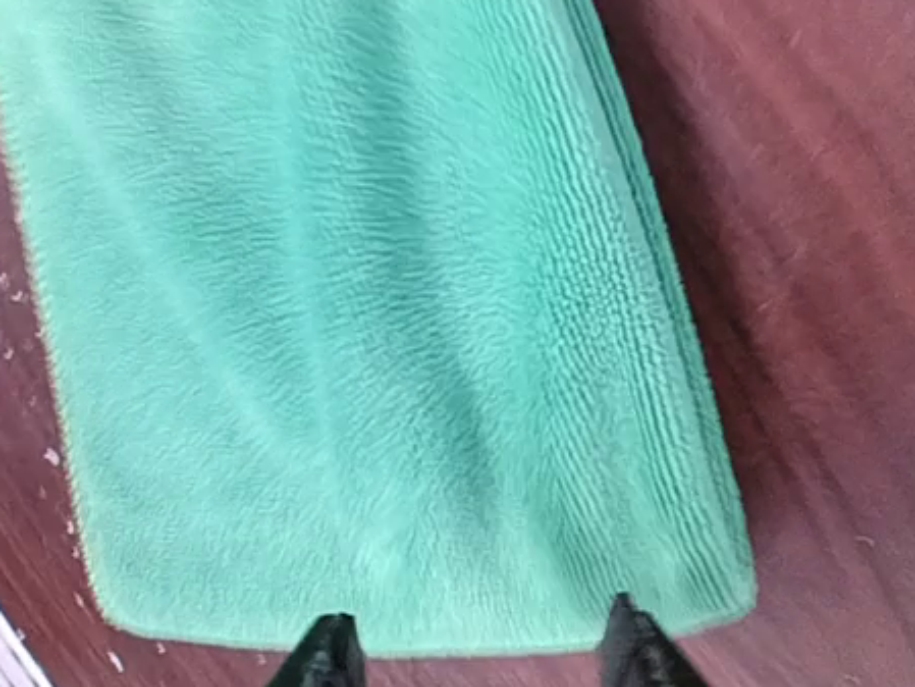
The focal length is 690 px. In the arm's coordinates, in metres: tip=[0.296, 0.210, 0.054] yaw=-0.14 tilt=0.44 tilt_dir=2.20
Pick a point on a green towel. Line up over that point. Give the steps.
Green towel: pixel (378, 374)
Spot straight below the gripper: (538, 546)
Offset right in the picture ≈ -0.031 m
Offset up in the picture ≈ 0.032 m
Picture right, in the arm's axes = (cos(yaw), sin(yaw)) = (cos(-0.14), sin(-0.14)) = (0.990, -0.140)
Picture up, in the arm's axes = (-sin(yaw), cos(yaw)) = (0.140, 0.990)
Move = offset right · picture right + offset up · picture up = -0.031 · (0.990, -0.140) + 0.032 · (0.140, 0.990) = (-0.026, 0.036) m
Target = tip + move = (0.296, 0.210) + (-0.026, 0.036) = (0.270, 0.246) m
Length of the move = √((-0.026)² + 0.036²) = 0.044 m
Already lined up (within 0.02 m)? 0.044 ≥ 0.02, so no
